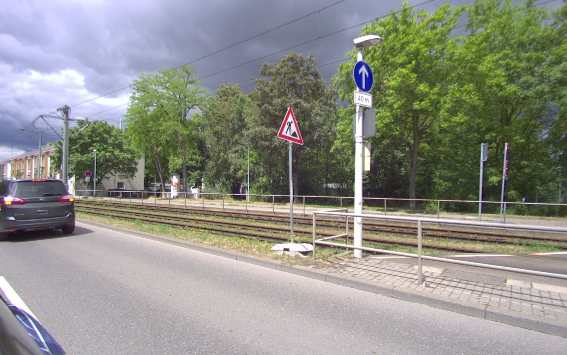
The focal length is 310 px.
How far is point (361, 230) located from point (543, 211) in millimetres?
12969

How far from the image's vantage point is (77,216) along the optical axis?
8349mm

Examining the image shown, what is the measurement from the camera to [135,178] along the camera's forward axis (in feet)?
172

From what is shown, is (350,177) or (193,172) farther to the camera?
(193,172)

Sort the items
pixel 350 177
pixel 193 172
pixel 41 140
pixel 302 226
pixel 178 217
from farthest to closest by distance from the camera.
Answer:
pixel 41 140 → pixel 193 172 → pixel 350 177 → pixel 178 217 → pixel 302 226

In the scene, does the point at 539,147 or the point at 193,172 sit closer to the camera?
the point at 539,147

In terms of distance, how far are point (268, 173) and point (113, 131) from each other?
35.8m

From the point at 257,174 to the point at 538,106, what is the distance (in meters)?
22.4

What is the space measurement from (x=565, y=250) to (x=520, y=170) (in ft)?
49.6

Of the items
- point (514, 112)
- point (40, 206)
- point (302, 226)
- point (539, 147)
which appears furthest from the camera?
point (514, 112)

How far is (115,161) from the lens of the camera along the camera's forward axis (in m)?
48.5

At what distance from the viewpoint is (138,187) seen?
58.4 metres

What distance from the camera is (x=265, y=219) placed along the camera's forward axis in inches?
527

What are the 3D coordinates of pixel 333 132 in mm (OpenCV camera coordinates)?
(3849, -3359, 23880)

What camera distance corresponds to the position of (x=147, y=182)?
69.8m

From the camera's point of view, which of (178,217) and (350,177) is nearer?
(178,217)

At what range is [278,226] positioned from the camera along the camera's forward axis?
12.0 metres

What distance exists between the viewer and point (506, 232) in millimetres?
10279

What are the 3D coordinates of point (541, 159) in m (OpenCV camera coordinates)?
(16.45, -1.10, 19.82)

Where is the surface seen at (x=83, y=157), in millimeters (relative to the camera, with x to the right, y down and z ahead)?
(-30614, -2961, 46800)

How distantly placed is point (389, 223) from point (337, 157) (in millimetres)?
18705

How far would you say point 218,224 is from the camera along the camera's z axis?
1223cm

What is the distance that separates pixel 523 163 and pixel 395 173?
12.4 metres
